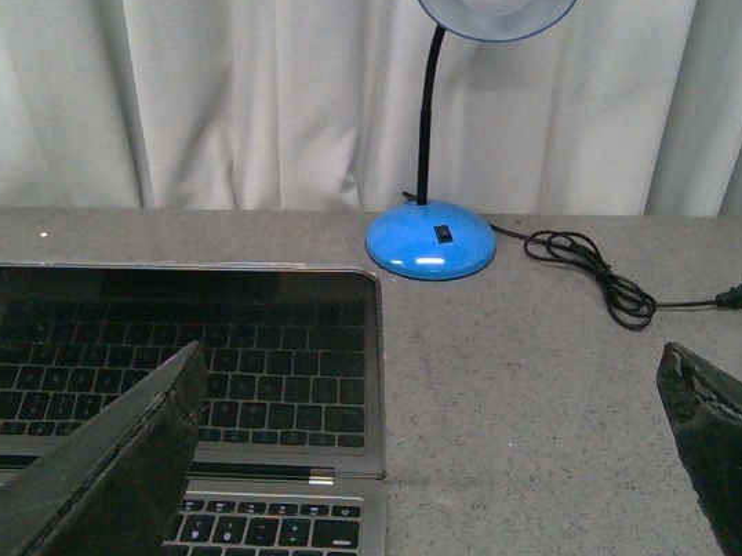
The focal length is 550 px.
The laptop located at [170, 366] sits 4.3 centimeters from the gripper's fingertips.
